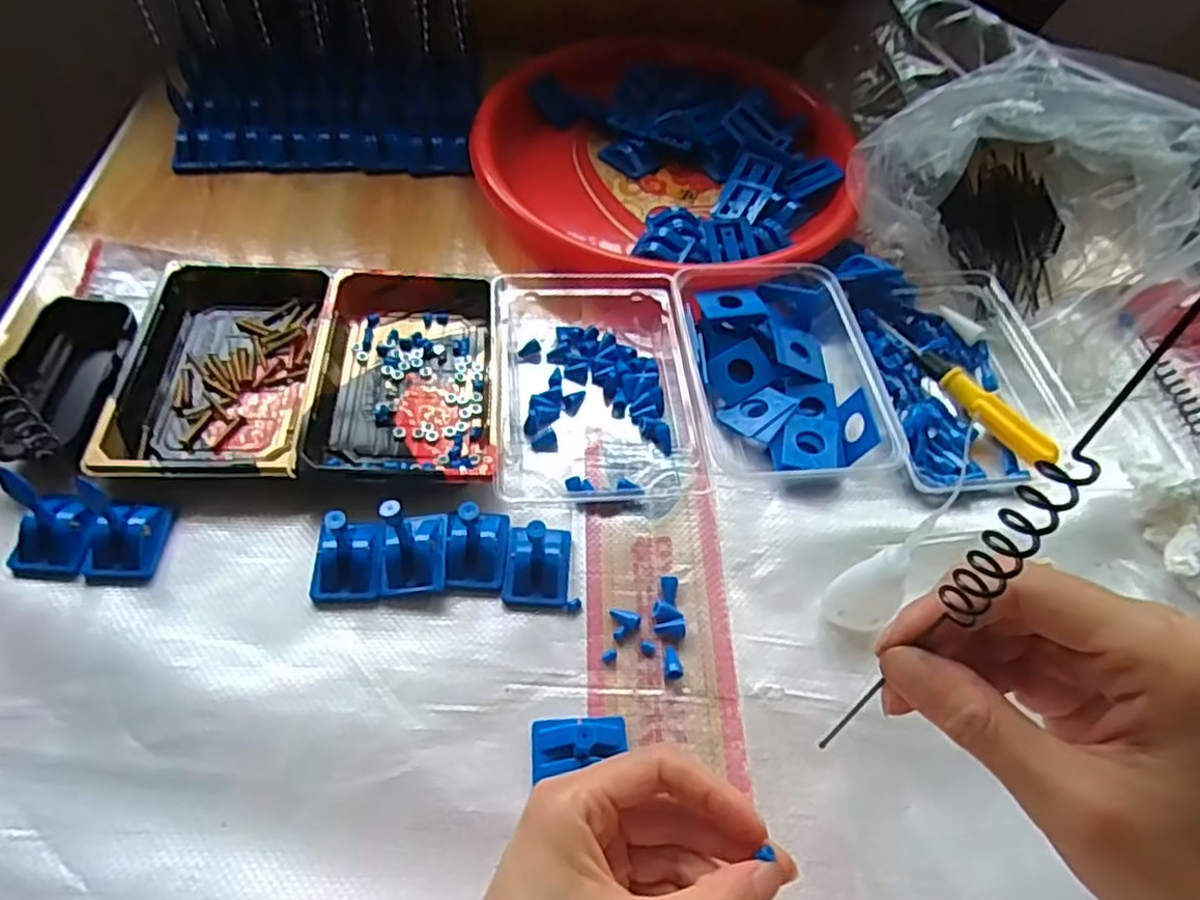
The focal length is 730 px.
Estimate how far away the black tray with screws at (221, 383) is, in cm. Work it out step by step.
Edges: (83, 470), (328, 274)
Physical span ≈ 19.1 cm
Apparent span = √((328 − 83)² + (470 − 274)²) = 314 px
Depth = focal length × physical span ÷ apparent span = 730 × 19.1 ÷ 314 = 44.4 cm
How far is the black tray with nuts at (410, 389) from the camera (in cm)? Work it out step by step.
Edges: (397, 274), (397, 475)
Physical span ≈ 12.4 cm
Apparent span = 475 − 274 = 201 px
Depth = focal length × physical span ÷ apparent span = 730 × 12.4 ÷ 201 = 45.0 cm
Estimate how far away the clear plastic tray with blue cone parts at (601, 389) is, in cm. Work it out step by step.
Edges: (597, 275), (597, 502)
Physical span ≈ 14.1 cm
Apparent span = 502 − 275 = 227 px
Depth = focal length × physical span ÷ apparent span = 730 × 14.1 ÷ 227 = 45.3 cm
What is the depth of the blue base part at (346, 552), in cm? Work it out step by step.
Edges: (339, 510), (339, 604)
Physical span ≈ 4.8 cm
Apparent span = 604 − 510 = 94 px
Depth = focal length × physical span ÷ apparent span = 730 × 4.8 ÷ 94 = 37.3 cm
